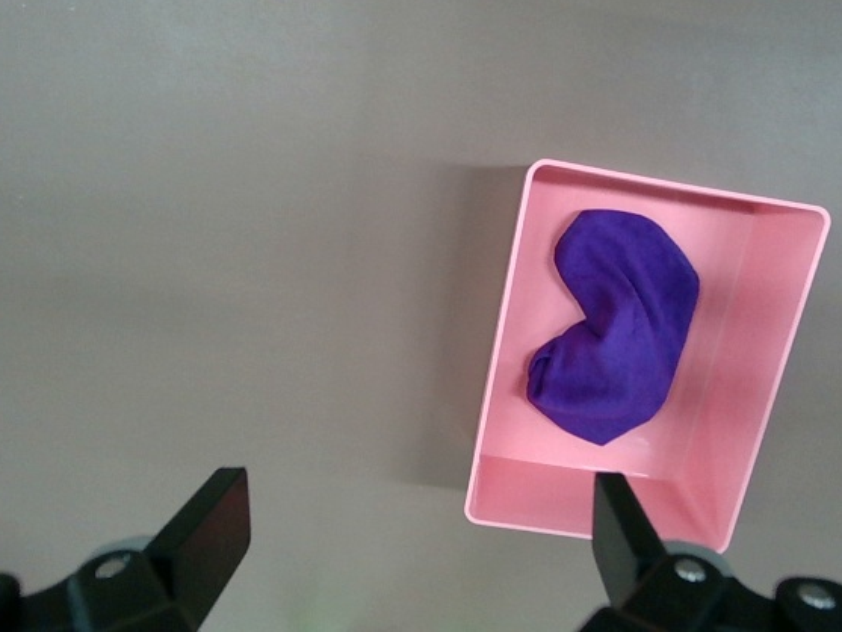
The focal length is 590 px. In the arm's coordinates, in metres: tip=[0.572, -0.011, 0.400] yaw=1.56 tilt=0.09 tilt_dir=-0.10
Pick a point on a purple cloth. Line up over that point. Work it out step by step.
Purple cloth: pixel (602, 375)
Where the gripper would land: (454, 246)
Offset right in the image: about 0.137 m
Offset up in the image: about -0.118 m
Image right, in the arm's axes = (cos(yaw), sin(yaw)) = (cos(1.56), sin(1.56)) = (0.011, 1.000)
Image up, in the arm's axes = (-sin(yaw), cos(yaw)) = (-1.000, 0.011)
Move = offset right * image right + offset up * image up = 0.137 * (0.011, 1.000) + (-0.118) * (-1.000, 0.011) = (0.120, 0.136) m
New position = tip + move = (0.572, -0.011) + (0.120, 0.136) = (0.692, 0.125) m
Length of the move = sqrt(0.120^2 + 0.136^2) = 0.181 m
Already lined up (within 0.02 m)? 0.181 >= 0.02, so no
